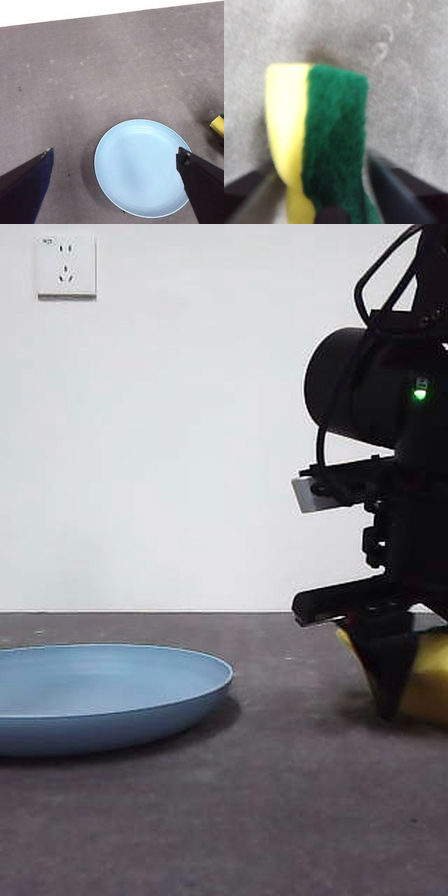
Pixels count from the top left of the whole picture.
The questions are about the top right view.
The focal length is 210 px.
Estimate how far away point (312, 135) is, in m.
0.096
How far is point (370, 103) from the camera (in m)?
0.139
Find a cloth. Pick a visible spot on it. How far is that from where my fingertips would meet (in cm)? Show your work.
Where the fingertips would meet: at (328, 151), depth: about 13.4 cm
Cloth: at (315, 139), depth: about 9.6 cm
Ahead = object depth - fingertip depth = 9.6 - 13.4 = -3.8 cm
Right of the fingertips: about -0.6 cm
Down from the fingertips: about -1.3 cm
Total distance = sqrt(ahead^2 + right^2 + down^2) = sqrt((-3.8)^2 + (-0.6)^2 + (-1.3)^2) = 4.1 cm
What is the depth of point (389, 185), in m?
0.096
